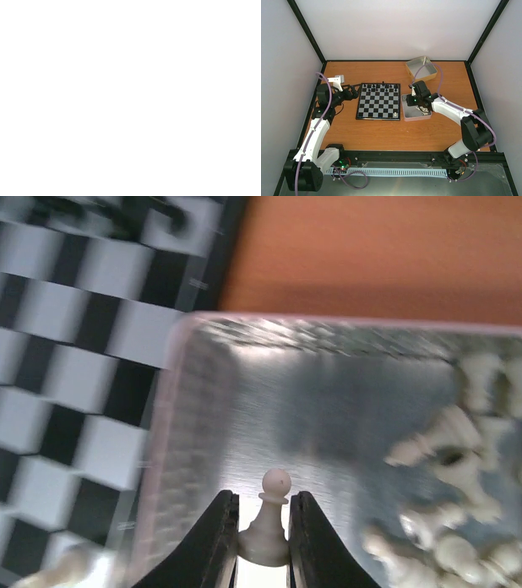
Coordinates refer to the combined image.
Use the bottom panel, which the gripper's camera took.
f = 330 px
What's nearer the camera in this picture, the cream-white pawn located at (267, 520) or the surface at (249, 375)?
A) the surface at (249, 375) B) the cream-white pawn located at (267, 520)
B

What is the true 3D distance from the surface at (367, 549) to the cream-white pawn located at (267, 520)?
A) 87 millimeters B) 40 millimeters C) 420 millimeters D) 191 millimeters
A

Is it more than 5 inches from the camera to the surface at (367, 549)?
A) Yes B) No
A

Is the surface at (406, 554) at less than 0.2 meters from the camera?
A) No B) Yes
B

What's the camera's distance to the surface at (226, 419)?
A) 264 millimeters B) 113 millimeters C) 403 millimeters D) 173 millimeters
D

